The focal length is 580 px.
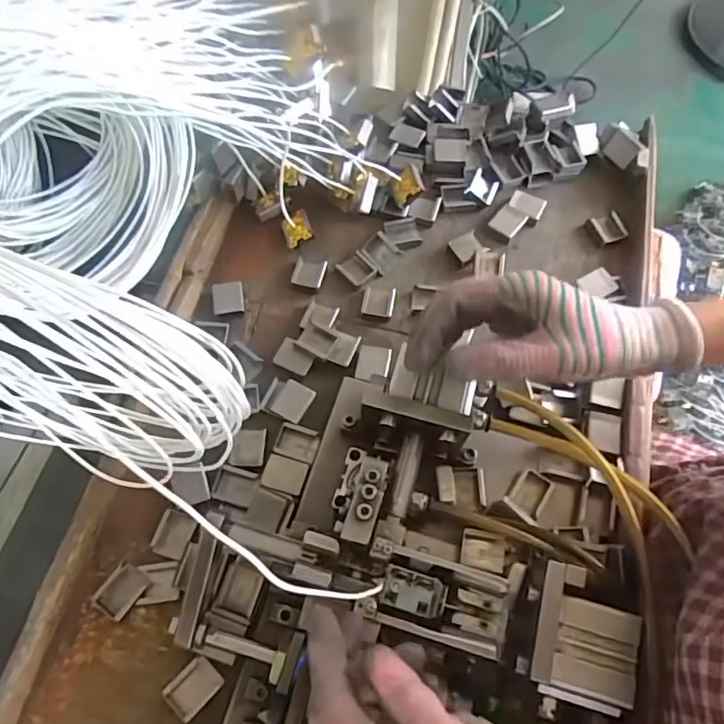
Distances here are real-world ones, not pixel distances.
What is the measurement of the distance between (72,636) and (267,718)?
0.494ft

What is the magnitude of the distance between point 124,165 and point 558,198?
40.5cm

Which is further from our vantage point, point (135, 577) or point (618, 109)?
point (618, 109)

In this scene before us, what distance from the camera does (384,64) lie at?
960mm

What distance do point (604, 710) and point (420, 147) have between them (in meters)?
0.510

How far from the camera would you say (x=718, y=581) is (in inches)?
11.92

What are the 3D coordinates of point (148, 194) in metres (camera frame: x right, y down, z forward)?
(-0.180, -0.141, 0.487)

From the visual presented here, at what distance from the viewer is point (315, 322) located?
1.627 ft

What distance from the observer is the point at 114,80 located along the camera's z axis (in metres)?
0.404

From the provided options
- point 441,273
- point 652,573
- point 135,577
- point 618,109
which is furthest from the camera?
point 618,109

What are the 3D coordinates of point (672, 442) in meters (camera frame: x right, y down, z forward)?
(0.274, 0.071, 0.505)

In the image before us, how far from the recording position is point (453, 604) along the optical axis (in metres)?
0.360

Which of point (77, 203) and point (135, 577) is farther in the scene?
point (77, 203)

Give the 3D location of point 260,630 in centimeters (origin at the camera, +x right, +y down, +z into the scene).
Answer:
(-6.9, 18.3, 38.9)

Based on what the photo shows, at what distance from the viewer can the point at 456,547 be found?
41.2 centimetres

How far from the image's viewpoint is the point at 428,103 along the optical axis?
61.1 centimetres

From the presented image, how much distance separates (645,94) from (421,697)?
1.937m

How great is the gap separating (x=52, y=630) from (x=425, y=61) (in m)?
1.066

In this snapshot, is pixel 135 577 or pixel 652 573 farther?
pixel 135 577

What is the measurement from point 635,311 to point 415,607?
0.714 ft

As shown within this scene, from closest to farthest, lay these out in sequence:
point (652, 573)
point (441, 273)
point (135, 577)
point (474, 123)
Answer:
point (652, 573) < point (135, 577) < point (441, 273) < point (474, 123)

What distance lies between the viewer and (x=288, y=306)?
52.0 centimetres

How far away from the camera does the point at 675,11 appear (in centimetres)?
180.2
